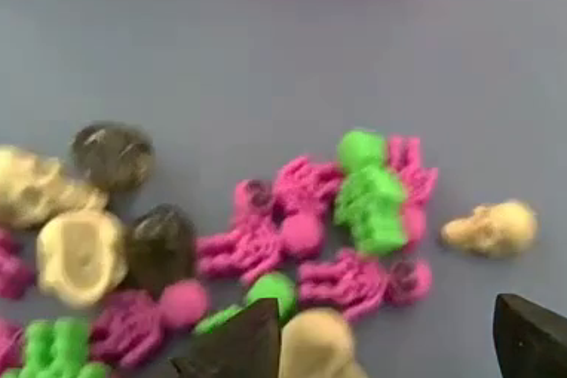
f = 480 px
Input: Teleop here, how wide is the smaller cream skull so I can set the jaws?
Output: 15 mm.
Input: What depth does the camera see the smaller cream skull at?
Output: 133 mm.
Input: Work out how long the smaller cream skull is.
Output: 27 mm.
